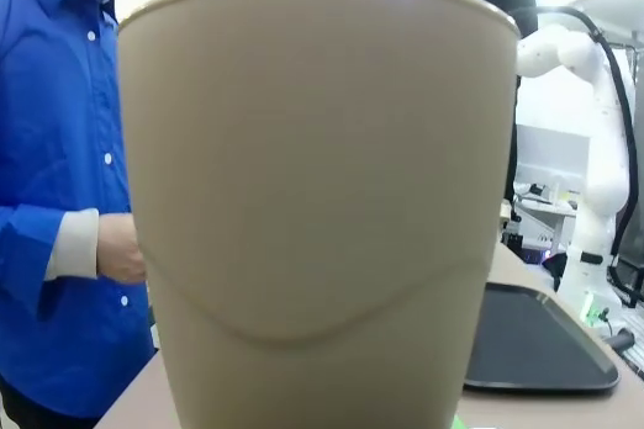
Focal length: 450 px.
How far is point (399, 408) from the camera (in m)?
0.07
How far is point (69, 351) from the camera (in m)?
0.55
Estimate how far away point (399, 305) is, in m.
0.06
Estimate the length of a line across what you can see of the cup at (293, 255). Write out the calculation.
True span ~ 5.7 cm
Endpoints: (144, 255), (491, 255)
Apparent span = 491 - 144 = 347 px
